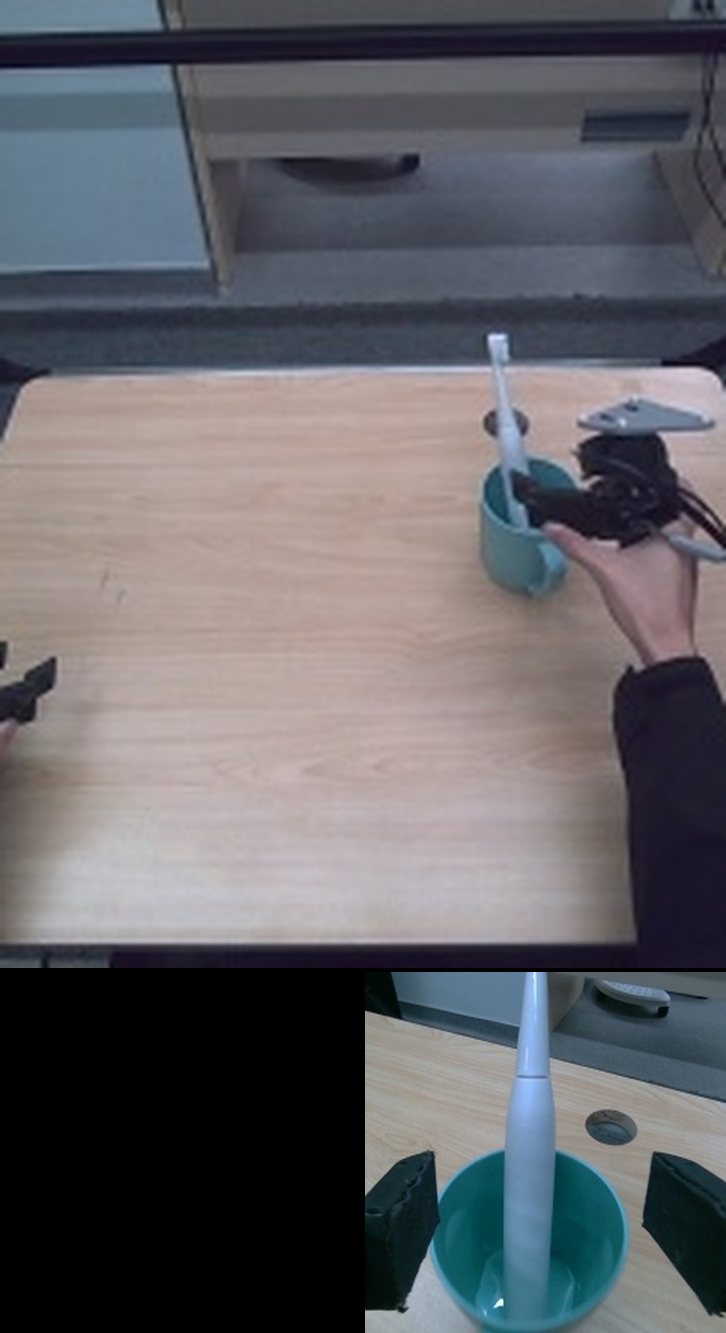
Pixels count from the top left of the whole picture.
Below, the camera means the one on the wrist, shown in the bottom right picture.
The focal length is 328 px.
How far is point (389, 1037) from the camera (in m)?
0.442
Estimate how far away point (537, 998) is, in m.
0.137
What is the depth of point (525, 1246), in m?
0.149
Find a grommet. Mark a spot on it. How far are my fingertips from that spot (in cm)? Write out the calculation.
Where the fingertips would meet: pixel (539, 1171), depth ≈ 11.2 cm
Grommet: pixel (611, 1126), depth ≈ 32.5 cm
Forward = object depth - fingertip depth = 32.5 - 11.2 = 21.3 cm
Right of the fingertips ≈ 8.8 cm
Down from the fingertips ≈ -3.2 cm
Distance = √(forward² + right² + down²) = √(21.3² + 8.8² + (-3.2)²) = 23.3 cm
